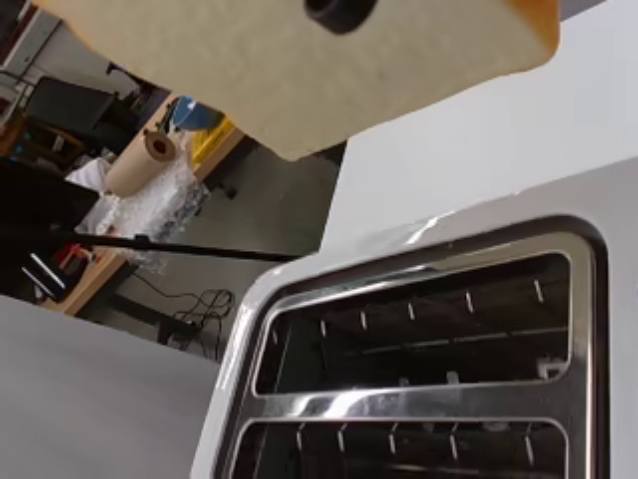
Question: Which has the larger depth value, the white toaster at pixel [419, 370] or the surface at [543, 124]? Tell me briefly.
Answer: The surface at [543, 124] is further.

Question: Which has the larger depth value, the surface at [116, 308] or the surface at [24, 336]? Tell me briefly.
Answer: The surface at [116, 308] is further.

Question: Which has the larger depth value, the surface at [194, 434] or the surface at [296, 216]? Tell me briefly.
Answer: The surface at [296, 216] is further.

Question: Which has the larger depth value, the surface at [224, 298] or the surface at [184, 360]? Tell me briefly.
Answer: The surface at [224, 298] is further.

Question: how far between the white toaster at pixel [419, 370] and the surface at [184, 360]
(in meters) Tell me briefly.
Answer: They're about 1.19 m apart.

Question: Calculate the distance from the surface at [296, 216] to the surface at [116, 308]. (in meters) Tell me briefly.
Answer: Around 0.85 m, point to point.

